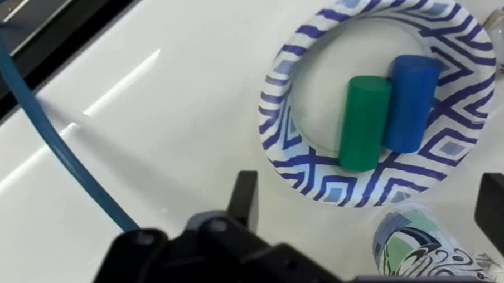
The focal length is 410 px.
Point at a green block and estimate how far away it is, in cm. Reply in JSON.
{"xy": [369, 87], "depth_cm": 26.0}
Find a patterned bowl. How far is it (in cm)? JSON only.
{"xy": [454, 38], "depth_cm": 24.5}
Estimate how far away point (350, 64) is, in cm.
26.9
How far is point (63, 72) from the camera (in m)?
0.24
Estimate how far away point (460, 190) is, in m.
0.35
